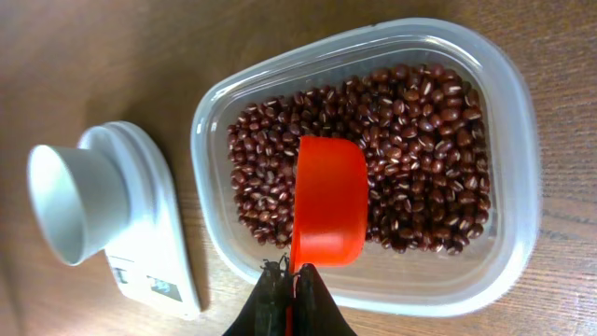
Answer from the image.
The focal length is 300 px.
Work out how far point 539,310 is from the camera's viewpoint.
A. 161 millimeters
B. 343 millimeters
A
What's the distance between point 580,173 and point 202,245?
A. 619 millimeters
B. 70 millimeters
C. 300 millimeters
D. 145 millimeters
C
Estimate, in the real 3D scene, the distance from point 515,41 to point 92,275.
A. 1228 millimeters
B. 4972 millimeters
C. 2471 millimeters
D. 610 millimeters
D
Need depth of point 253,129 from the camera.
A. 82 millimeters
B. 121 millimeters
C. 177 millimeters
C
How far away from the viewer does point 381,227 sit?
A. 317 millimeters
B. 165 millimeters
B
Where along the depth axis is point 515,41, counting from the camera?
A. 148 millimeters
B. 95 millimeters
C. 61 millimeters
A
